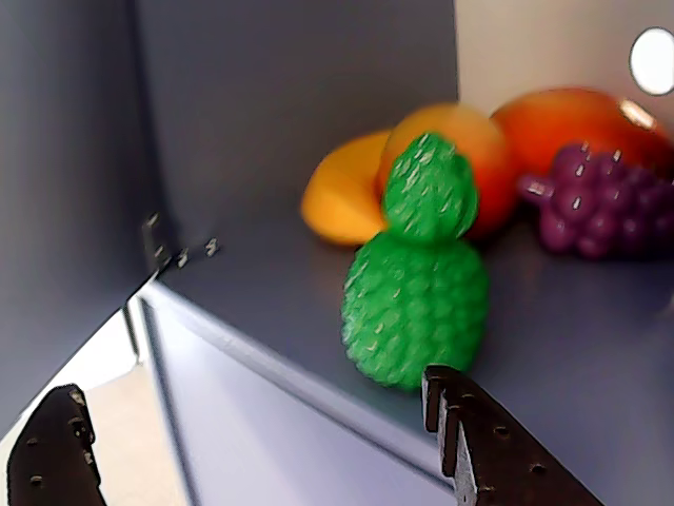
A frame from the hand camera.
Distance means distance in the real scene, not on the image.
### Please give distance of the spot at (251, 343) from the spot at (192, 62). A rough figure will do. Tell me briefly.
About 140 millimetres.

### Can you estimate how far the spot at (216, 453) is from the spot at (36, 234)? A rough figure will do. Answer in a sentence.
My estimate is 148 millimetres.

### Say the depth of the spot at (251, 343). A rough figure will do. Answer in a sentence.
The depth is 255 millimetres.

### Give me the range from the camera to the spot at (640, 135). A rough figure will do. Answer in a sentence.
I'd say 289 millimetres.

### What's the spatial distance between the spot at (399, 332) and the spot at (640, 135)? A rough figure will do. Answer in a sentence.
It's about 167 millimetres.

### Quick one: depth of the spot at (582, 120)? A rough figure will do. Tell me briefly.
About 298 millimetres from the camera.

### Does the spot at (216, 453) appear closer to the camera than the spot at (399, 332) in this picture?
no

